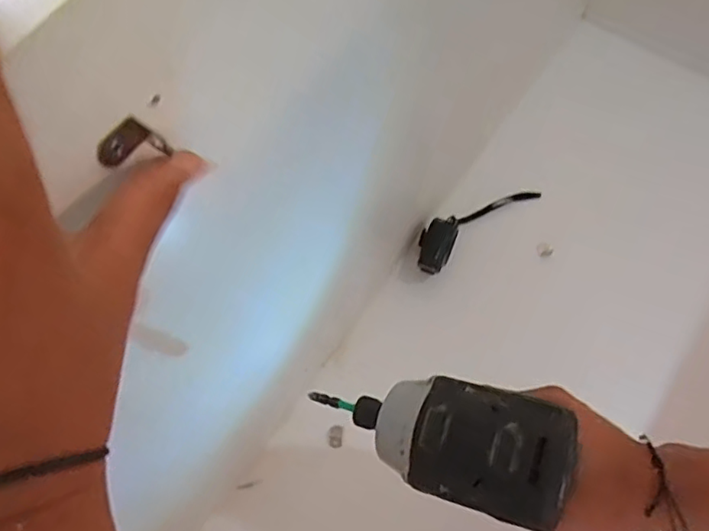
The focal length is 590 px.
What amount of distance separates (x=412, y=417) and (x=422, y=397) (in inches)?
0.47

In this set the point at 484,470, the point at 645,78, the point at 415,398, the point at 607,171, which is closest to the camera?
the point at 484,470

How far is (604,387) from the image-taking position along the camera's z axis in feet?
3.597

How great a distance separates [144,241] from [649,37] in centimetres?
83.5

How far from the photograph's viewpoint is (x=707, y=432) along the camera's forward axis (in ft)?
3.456

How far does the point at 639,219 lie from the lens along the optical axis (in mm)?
933

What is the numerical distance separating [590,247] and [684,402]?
0.347 metres

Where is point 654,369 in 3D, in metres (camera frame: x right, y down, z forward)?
(0.535, 0.186, 1.056)

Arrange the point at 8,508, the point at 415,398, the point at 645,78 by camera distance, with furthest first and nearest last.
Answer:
1. the point at 645,78
2. the point at 415,398
3. the point at 8,508

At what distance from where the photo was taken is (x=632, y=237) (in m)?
0.956

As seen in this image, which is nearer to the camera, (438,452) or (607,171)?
(438,452)

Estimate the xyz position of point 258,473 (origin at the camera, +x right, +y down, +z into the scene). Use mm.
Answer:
(-104, 226, 643)

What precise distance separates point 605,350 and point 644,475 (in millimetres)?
776

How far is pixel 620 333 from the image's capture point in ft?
3.429

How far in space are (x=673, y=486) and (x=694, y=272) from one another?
738 mm

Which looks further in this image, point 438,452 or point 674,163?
point 674,163

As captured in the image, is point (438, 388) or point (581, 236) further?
point (581, 236)

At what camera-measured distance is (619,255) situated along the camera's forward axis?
98.0cm

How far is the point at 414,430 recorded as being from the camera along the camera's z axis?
30.2 cm

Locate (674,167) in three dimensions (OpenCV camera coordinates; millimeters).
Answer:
(469, -144, 868)

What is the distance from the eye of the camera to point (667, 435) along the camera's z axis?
107.8 cm

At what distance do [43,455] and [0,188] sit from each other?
6.9cm

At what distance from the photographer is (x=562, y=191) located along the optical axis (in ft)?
3.030
